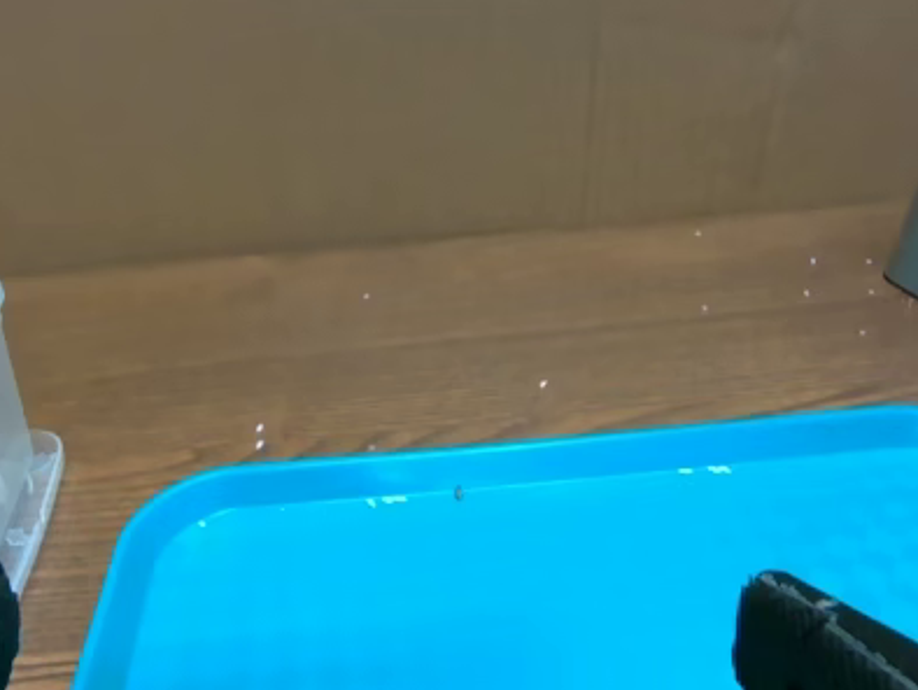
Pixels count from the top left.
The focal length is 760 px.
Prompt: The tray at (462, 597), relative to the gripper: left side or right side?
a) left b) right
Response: b) right

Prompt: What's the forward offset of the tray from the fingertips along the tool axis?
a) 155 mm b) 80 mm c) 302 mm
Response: a) 155 mm

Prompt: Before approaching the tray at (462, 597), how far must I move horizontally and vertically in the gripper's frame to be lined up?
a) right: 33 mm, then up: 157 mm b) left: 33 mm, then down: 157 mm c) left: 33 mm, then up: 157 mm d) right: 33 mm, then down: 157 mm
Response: d) right: 33 mm, then down: 157 mm

